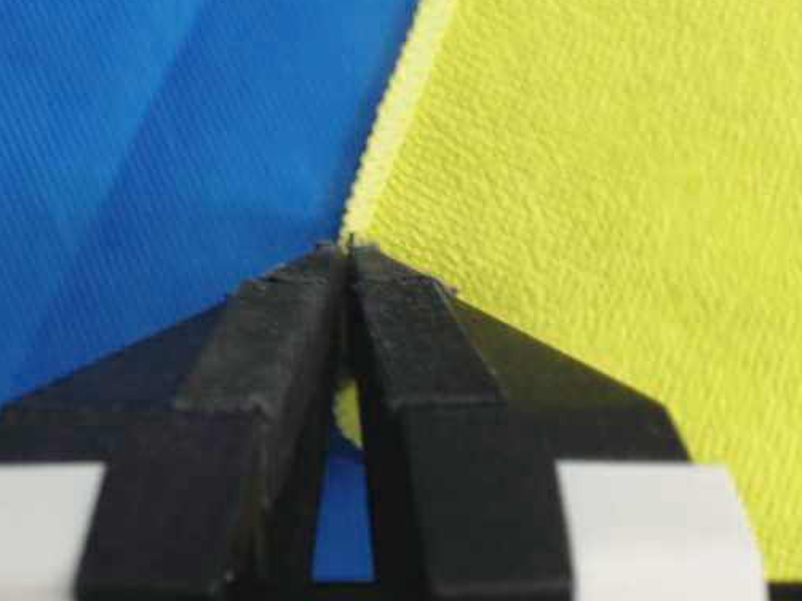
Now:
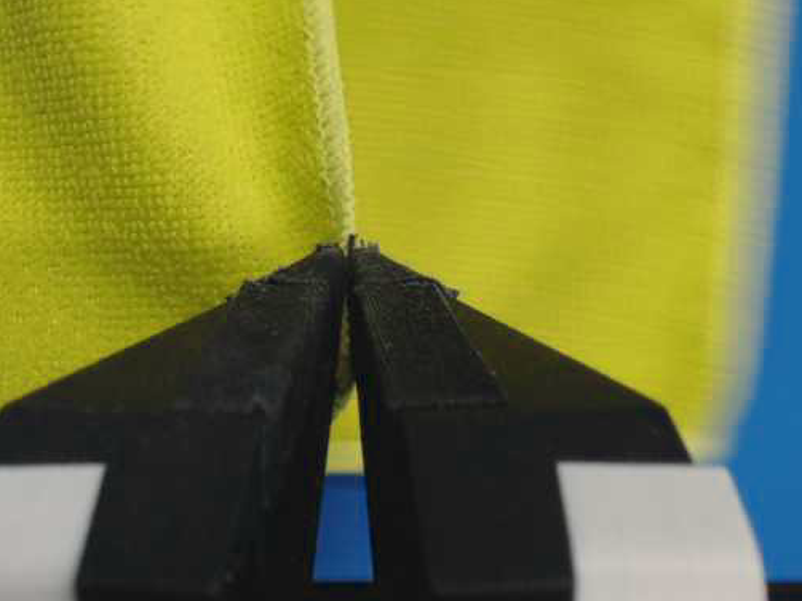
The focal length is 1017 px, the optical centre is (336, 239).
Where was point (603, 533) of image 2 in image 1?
on the gripper
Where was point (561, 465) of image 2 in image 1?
on the gripper
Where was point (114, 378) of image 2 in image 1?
on the gripper
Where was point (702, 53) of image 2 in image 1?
out of view
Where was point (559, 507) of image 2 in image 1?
on the gripper
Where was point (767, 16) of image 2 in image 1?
out of view
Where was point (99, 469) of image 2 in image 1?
on the gripper
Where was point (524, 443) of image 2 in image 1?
on the gripper
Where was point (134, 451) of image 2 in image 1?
on the gripper
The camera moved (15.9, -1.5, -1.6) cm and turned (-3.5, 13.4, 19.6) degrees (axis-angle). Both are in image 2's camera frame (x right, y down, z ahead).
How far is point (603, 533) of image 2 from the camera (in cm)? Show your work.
In image 1: it moves with the camera, so can't triangulate
Depth ≈ 6.9 cm
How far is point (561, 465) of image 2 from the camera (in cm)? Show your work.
In image 1: it moves with the camera, so can't triangulate
Depth ≈ 7.7 cm
